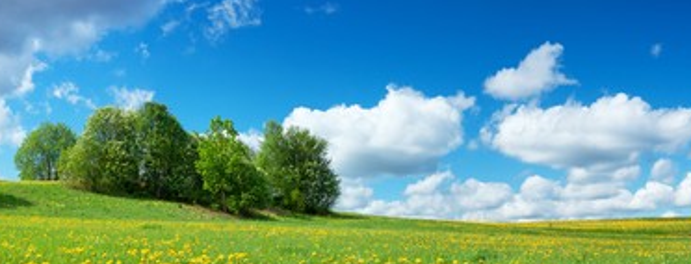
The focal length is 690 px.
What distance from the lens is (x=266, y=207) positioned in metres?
69.6

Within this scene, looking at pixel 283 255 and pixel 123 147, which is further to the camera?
pixel 123 147

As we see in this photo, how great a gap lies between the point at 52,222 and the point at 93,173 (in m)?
32.0

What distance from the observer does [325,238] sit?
70.7 feet

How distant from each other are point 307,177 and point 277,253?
64.4 meters

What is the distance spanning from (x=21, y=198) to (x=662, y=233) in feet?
215

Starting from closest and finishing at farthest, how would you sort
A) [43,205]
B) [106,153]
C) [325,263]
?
[325,263] → [43,205] → [106,153]

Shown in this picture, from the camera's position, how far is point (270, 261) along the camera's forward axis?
10.9 metres

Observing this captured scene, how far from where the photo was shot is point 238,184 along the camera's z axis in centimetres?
6033

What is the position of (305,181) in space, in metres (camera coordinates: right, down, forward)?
(-4.57, 5.61, 77.40)

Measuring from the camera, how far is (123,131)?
66029 millimetres

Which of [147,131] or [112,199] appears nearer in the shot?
[112,199]

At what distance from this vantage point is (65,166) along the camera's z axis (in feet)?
211

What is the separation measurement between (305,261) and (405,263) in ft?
5.44

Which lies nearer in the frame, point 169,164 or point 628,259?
point 628,259

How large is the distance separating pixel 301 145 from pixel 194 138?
52.3ft

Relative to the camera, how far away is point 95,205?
53.5m

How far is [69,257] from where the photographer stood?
10895 mm

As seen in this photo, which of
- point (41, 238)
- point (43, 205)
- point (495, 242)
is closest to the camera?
point (41, 238)

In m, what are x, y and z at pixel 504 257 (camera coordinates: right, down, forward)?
(3.29, 2.61, 14.28)

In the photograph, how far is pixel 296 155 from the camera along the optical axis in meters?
79.7

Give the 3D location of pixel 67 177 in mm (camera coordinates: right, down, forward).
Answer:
(-26880, 4423, 65569)

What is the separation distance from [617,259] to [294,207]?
6298cm
